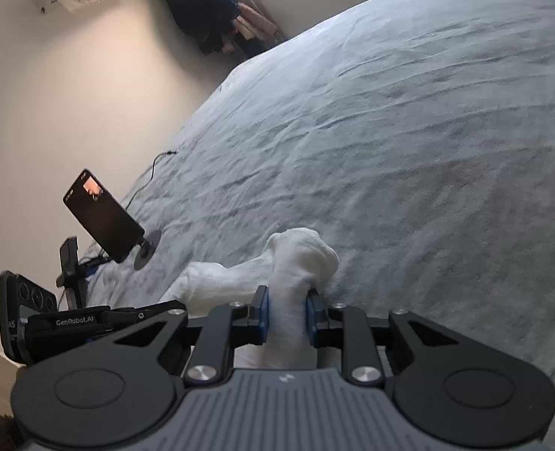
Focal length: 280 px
**Question:** Depth estimate for the point at (494, 110), please.
**Answer:** 162 mm

**Question:** Depth estimate for the point at (402, 284), please.
**Answer:** 141 mm

**Question:** Depth estimate for the point at (225, 147), please.
**Answer:** 538 mm

**Question:** Depth estimate for the point at (382, 281), please.
**Answer:** 151 mm

**Question:** Depth estimate for the point at (98, 47), please.
**Answer:** 1493 mm

**Question:** Depth estimate for the point at (505, 249), please.
**Answer:** 109 mm

